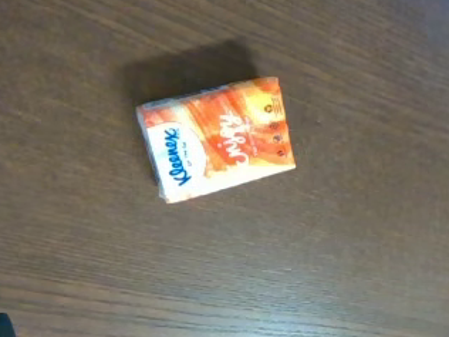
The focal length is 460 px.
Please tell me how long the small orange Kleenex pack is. 7.5 centimetres.
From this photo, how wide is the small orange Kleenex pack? 5.1 centimetres.
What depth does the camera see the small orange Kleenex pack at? 24.0 centimetres.
